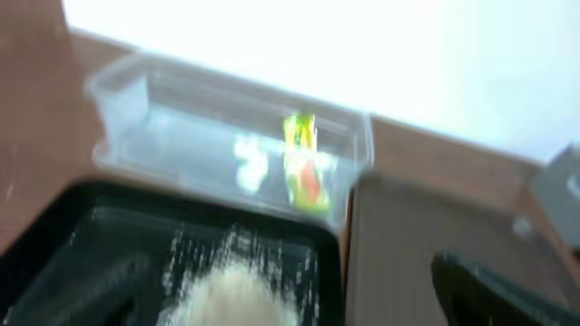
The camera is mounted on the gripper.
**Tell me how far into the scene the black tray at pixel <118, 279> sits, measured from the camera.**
7.5 cm

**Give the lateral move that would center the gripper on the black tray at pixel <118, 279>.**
4.4 cm to the left

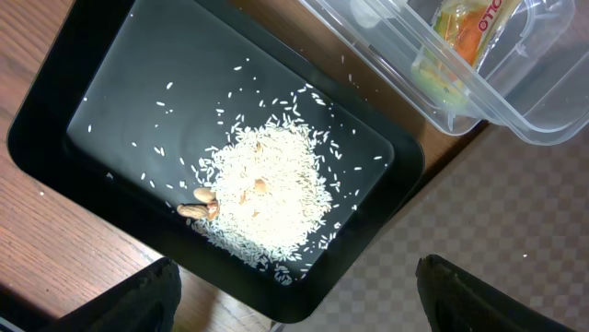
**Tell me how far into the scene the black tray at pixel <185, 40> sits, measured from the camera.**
24.0 cm

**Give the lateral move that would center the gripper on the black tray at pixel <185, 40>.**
9.0 cm to the left

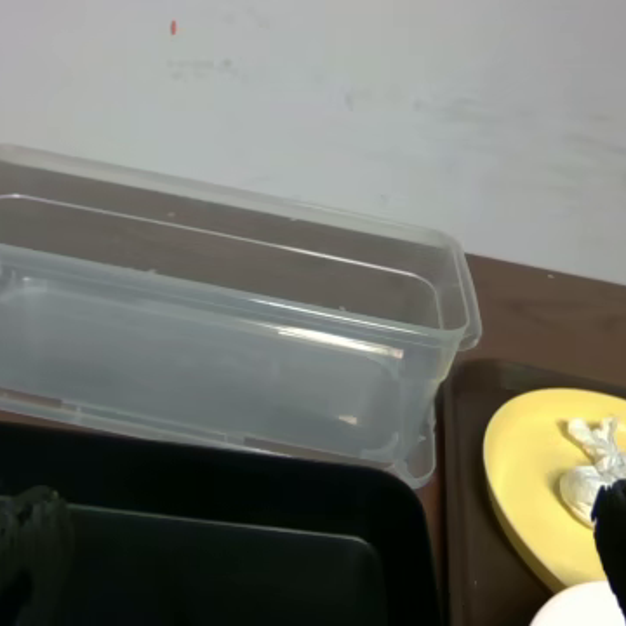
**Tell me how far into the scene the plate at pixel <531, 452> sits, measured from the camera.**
35.3 cm

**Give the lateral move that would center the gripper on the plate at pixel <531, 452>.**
12.7 cm to the right

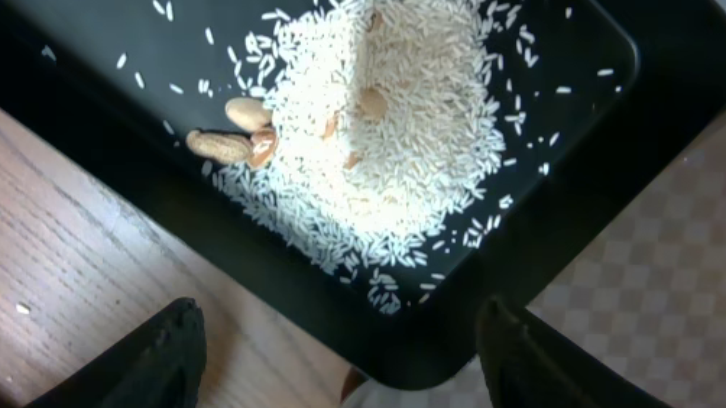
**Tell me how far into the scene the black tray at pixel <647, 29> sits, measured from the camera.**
19.1 cm

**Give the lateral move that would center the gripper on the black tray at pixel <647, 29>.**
12.8 cm to the right

